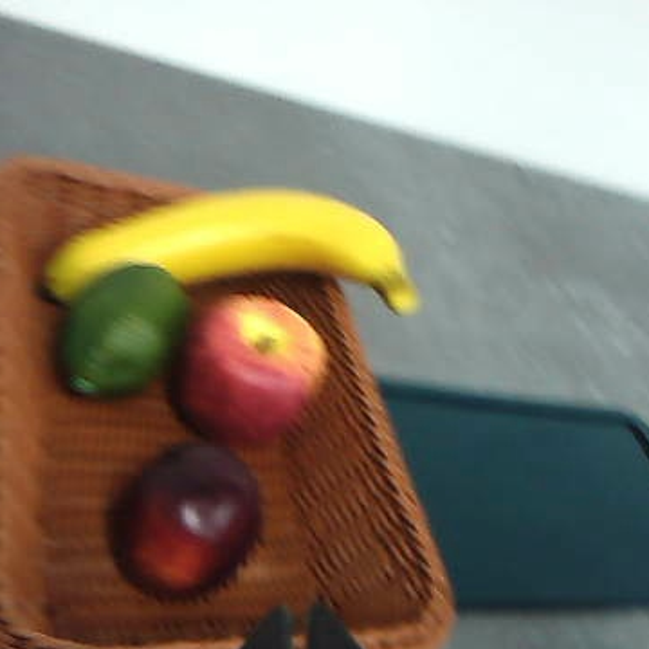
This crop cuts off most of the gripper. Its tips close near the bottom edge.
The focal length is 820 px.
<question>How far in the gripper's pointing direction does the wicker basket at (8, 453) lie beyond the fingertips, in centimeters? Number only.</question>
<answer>19.1</answer>
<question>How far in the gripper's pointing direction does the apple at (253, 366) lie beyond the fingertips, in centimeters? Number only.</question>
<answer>26.3</answer>
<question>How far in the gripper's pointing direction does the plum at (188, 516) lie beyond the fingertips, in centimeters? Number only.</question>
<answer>18.8</answer>
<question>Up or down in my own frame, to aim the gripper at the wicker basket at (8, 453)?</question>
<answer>down</answer>
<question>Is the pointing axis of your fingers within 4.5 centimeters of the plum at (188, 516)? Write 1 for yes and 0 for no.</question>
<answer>0</answer>
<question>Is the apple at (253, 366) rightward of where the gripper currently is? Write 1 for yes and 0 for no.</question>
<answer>0</answer>
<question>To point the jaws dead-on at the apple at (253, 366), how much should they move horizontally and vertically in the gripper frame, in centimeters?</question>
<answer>left by 2.3; down by 3.3</answer>
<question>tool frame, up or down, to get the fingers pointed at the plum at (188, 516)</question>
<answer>down</answer>
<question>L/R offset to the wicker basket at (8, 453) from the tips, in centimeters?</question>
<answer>left by 11.5</answer>
